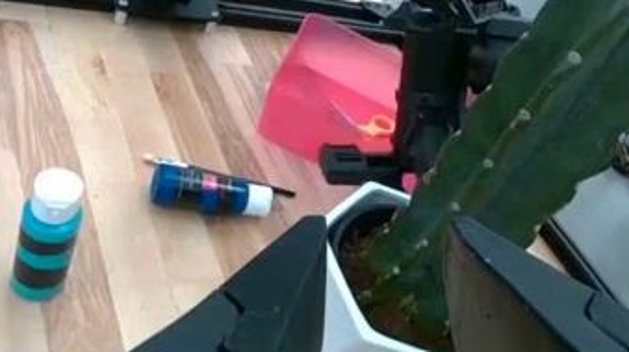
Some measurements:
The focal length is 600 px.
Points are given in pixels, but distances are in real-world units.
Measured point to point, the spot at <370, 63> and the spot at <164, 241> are 365 millimeters apart.
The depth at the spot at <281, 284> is 78 millimeters.
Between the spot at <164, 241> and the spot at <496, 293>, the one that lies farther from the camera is the spot at <164, 241>.
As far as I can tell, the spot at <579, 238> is 2380 millimeters from the camera.
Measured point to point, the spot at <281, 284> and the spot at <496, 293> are 28 millimeters apart.
